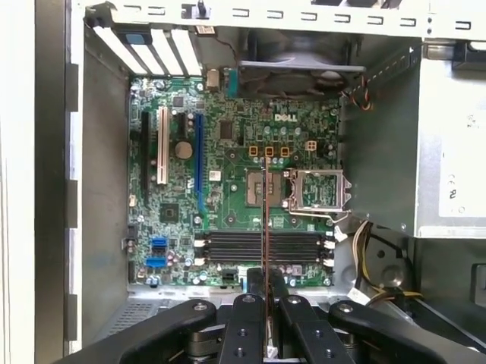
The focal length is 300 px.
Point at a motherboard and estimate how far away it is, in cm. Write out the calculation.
Pixel: (201, 140)
Opposite edges: (129, 178), (341, 183)
Size in pixels = √((341 - 129)² + (183 - 178)²) = 212 px
Physical size ≈ 24.2 cm
Depth = focal length × physical size / size in pixels = 300 × 24.2 / 212 = 34.2 cm
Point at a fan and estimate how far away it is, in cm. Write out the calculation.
Pixel: (289, 64)
Opposite edges: (240, 62), (364, 68)
Size in pixels = √((364 - 240)² + (68 - 62)²) = 124 px
Physical size ≈ 8.7 cm
Depth = focal length × physical size / size in pixels = 300 × 8.7 / 124 = 21.0 cm
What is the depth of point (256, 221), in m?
0.355
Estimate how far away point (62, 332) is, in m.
0.197
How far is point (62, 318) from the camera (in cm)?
19.6
